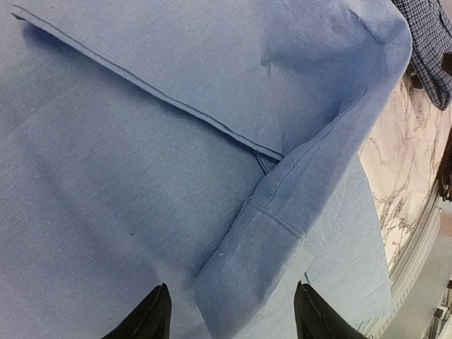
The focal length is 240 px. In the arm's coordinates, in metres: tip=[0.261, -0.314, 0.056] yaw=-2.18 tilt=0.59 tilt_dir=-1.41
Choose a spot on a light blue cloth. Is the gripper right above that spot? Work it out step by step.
Light blue cloth: at (292, 78)
Going straight down, the gripper lands at: (211, 275)
Gap right in the picture ≈ 0.064 m
Gap up in the picture ≈ 0.115 m
Picture right, in the arm's axes = (cos(yaw), sin(yaw)) = (cos(-2.18), sin(-2.18)) = (-0.572, -0.820)
Picture up, in the arm's axes = (-sin(yaw), cos(yaw)) = (0.820, -0.572)
Move = gap right × picture right + gap up × picture up = 0.064 × (-0.572, -0.820) + 0.115 × (0.820, -0.572) = (0.058, -0.118) m
New position = tip + move = (0.261, -0.314) + (0.058, -0.118) = (0.319, -0.432) m
Distance to move = √(0.058² + (-0.118)²) = 0.131 m
Lined up (within 0.02 m)? 0.131 ≥ 0.02, so no
